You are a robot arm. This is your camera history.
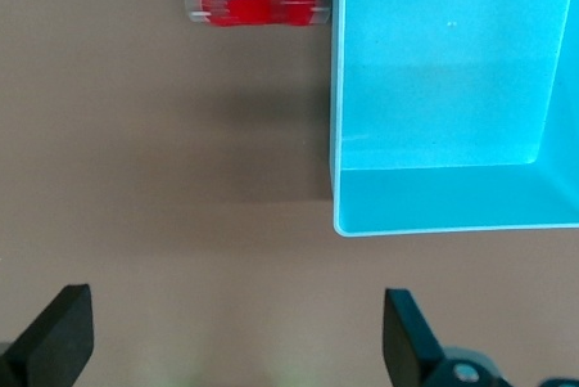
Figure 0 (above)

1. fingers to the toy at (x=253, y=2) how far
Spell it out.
Thirty centimetres.
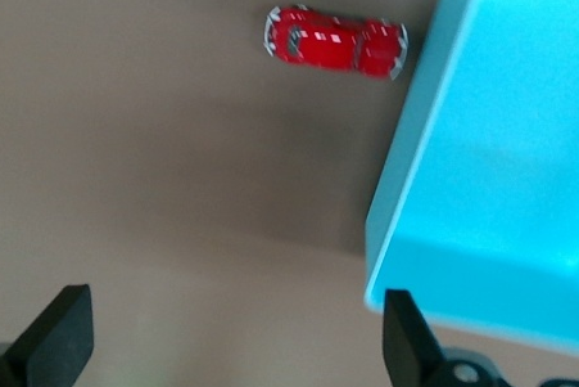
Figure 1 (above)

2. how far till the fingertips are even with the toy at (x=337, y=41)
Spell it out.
Twenty-four centimetres.
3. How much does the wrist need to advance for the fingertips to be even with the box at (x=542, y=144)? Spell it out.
Twenty-nine centimetres.
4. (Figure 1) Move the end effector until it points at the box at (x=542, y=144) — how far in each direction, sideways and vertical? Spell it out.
Twenty-six centimetres right, zero centimetres up.
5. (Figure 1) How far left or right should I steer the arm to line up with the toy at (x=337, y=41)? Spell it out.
Six centimetres right.
